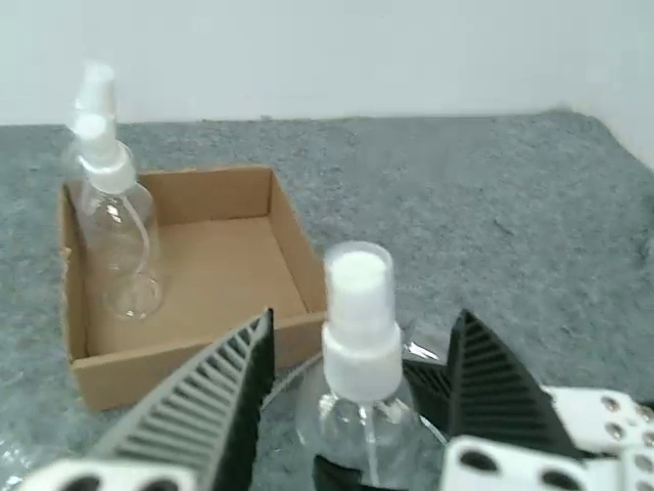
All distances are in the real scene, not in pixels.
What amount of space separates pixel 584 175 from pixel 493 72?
0.580 ft

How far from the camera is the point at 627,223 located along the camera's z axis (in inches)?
17.07

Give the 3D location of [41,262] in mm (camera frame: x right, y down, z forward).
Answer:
(-187, 9, 305)

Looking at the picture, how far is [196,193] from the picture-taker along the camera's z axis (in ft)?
1.10

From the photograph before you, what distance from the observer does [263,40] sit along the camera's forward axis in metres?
0.48

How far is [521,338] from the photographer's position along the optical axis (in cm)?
33.4

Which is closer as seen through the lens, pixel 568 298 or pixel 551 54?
pixel 568 298

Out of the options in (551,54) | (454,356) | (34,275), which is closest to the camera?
(454,356)

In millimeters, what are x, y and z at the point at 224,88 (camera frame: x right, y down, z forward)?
(-106, -169, 486)

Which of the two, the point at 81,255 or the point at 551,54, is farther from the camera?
the point at 551,54

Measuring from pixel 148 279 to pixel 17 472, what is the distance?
11.9 cm

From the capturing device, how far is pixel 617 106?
60.6 cm

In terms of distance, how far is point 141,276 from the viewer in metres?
0.29

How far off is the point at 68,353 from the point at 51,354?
51 mm

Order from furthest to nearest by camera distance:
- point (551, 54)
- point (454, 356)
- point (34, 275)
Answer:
point (551, 54) → point (34, 275) → point (454, 356)

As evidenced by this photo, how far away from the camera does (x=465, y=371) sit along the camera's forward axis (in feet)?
0.33

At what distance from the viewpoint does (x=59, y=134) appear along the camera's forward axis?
38.2 centimetres

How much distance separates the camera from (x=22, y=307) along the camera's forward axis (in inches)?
11.16

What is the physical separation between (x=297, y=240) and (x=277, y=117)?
8.91 inches

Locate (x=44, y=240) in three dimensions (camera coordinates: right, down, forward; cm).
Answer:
(-19.1, -0.5, 31.6)

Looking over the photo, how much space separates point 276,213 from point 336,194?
6.6 cm

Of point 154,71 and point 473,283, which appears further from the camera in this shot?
point 154,71

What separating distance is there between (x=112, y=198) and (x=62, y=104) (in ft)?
0.72
